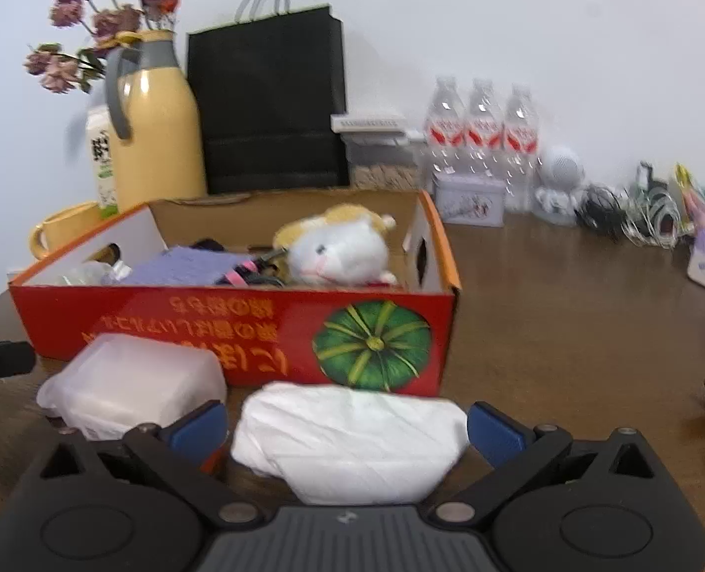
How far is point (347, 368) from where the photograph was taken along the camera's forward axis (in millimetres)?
189

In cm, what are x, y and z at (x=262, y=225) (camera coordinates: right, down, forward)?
(-10.0, -6.8, 39.9)

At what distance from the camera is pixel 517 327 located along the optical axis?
0.266 metres

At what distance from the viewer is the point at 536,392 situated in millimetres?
200

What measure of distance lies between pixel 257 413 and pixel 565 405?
6.90 inches

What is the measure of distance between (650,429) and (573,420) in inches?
2.31

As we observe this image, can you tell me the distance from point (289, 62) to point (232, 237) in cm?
28.3

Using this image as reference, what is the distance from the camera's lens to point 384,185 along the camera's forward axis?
509 mm

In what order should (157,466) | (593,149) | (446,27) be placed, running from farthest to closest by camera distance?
(593,149) > (446,27) > (157,466)

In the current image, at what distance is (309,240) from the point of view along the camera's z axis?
0.251m

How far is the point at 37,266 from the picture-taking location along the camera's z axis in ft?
0.748

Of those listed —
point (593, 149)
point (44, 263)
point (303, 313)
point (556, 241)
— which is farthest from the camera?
point (593, 149)

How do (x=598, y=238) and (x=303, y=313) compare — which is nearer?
(x=303, y=313)

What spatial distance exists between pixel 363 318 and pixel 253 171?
0.448 metres

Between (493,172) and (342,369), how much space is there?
486mm

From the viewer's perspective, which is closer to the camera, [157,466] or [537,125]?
[157,466]

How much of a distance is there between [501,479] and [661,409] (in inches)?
8.32

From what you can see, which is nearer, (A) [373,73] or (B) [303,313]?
(B) [303,313]

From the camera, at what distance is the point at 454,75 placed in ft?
1.761

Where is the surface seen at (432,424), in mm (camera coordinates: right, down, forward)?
(34, 58, 145)

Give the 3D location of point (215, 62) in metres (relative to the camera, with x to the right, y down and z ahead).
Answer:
(-0.213, -0.361, 0.481)

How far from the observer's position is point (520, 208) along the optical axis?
1.905ft

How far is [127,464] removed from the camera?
0.230 feet
